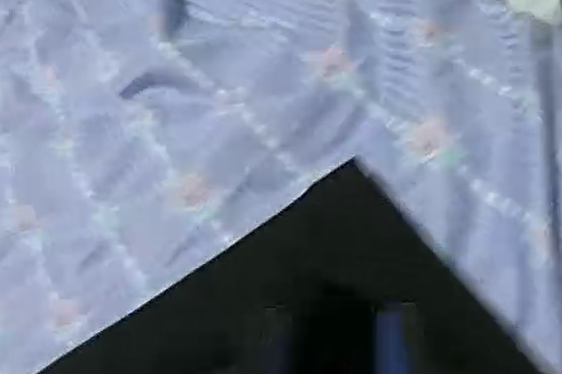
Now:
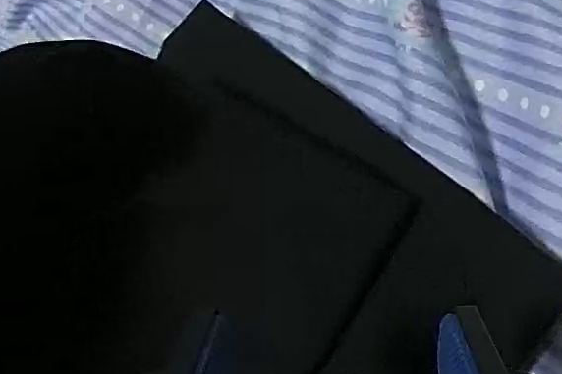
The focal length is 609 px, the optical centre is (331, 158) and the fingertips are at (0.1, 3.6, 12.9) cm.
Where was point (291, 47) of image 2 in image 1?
[430, 227]
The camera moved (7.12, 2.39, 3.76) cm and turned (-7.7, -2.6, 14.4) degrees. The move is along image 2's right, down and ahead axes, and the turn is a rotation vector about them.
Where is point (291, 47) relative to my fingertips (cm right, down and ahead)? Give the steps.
Same point in image 1: (430, 227)
Lens distortion: small
Without the rotation = (430, 227) rotated by (7.7, 2.6, -14.4) degrees = (462, 116)
Disparity in x = 462 - 291 = 171 px
Pixels from centre = 462 - 331 = 131 px
Depth = (focal length * move right - pixels from centre * move ahead) / disparity = (609 * 7.12 - 131 * 3.76) / 171 = (4336.08 - 492.56) / 171 = 3843.52 / 171 = 22.5 cm
Right of the camera = (x - centre x) * depth / focal length = (291 - 331) * 22.5 / 609 = -1.5 cm
Down from the camera = (y - centre y) * depth / focal length = (47 - 158) * 22.5 / 609 = -4.1 cm
Offset = (right, down, depth) - fingertips = (-1.5, -4.1, 22.5) - (0.1, 3.6, 12.9) = (-1.6, -7.7, 9.6) cm
Between the fingers? no
